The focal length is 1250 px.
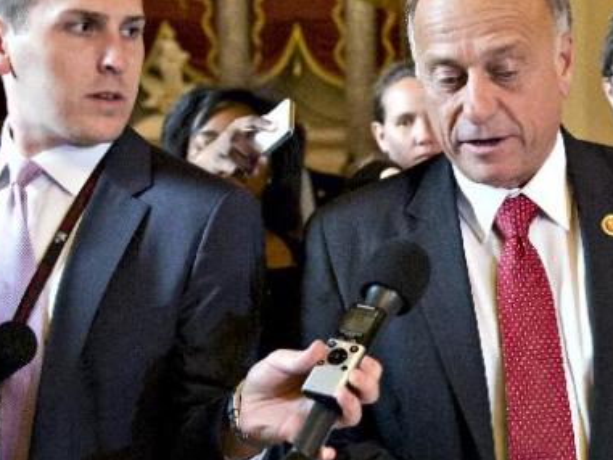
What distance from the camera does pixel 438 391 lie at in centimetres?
164

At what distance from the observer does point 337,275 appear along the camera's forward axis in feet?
5.71

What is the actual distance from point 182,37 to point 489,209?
8.40 metres

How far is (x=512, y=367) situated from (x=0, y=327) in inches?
25.5

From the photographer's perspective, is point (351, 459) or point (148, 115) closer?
point (351, 459)

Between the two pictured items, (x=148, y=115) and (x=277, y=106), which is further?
(x=148, y=115)

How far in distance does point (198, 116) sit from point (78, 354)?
1285 millimetres

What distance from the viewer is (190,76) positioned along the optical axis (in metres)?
9.91

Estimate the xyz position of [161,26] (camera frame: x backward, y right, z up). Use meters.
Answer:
(-9.84, -1.08, 1.54)

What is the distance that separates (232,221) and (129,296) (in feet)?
0.58

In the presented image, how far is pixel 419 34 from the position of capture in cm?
175

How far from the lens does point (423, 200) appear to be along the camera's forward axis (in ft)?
5.80

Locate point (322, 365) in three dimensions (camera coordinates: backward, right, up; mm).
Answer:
(-1232, 16, -134)

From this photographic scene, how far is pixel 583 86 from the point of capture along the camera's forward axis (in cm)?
747

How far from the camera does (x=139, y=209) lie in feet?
5.97

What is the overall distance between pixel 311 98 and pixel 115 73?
8.44 m

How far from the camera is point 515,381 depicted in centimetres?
164

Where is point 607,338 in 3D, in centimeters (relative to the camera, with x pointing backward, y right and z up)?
(-164, 40, -14)

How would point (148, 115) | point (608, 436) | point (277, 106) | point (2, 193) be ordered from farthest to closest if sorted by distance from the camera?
point (148, 115)
point (277, 106)
point (2, 193)
point (608, 436)

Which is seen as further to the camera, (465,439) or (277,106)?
(277,106)

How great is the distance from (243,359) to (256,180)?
1.10m

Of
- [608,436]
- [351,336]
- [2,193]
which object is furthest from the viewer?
[2,193]

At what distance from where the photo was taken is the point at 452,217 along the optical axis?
5.66ft
